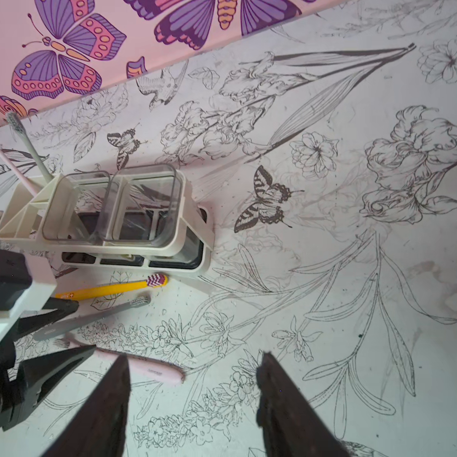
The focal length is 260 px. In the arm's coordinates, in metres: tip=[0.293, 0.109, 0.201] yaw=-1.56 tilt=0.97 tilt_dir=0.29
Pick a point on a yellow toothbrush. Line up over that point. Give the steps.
Yellow toothbrush: pixel (158, 280)
Spot straight below the gripper: (266, 363)
Offset right in the image ≈ -0.119 m
Offset up in the image ≈ 0.084 m
Image right, in the arm's axes = (cos(yaw), sin(yaw)) = (cos(-1.56), sin(-1.56)) = (0.011, -1.000)
Image up, in the arm's axes = (-sin(yaw), cos(yaw)) = (1.000, 0.011)
Move = offset right × image right + offset up × image up = -0.119 × (0.011, -1.000) + 0.084 × (1.000, 0.011) = (0.083, 0.120) m
Target = tip + move = (0.293, 0.109) + (0.083, 0.120) = (0.376, 0.229) m
Length of the move = √(0.083² + 0.120²) = 0.146 m
Lined up before the move (within 0.02 m)? 0.146 ≥ 0.02, so no
